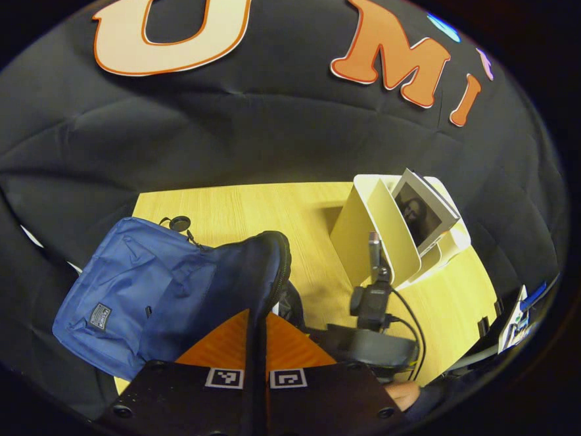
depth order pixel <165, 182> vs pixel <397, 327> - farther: Pixel <165, 182>
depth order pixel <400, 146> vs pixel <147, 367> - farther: Pixel <400, 146>
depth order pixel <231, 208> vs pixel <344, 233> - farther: Pixel <231, 208>
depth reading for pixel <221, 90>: 12 in
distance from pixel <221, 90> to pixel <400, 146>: 22 in
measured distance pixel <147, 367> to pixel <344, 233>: 18 in
